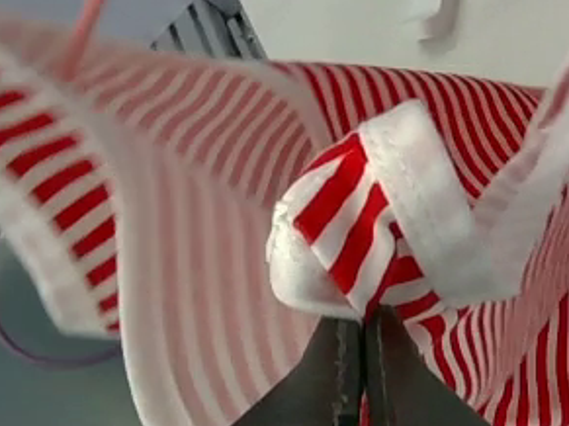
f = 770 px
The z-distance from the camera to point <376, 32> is 621 millimetres.
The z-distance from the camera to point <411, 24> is 567 millimetres.
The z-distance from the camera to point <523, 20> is 525 millimetres.
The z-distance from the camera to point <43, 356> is 753 millimetres.
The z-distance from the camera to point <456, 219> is 135 millimetres.
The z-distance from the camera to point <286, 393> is 97 millimetres.
